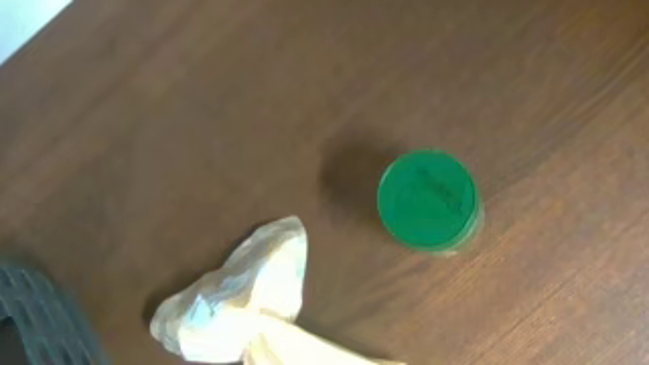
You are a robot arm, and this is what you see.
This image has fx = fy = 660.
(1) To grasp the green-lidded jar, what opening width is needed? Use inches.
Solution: Approx. 2.7 inches.
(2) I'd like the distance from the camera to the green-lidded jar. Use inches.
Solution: Approx. 17.2 inches.
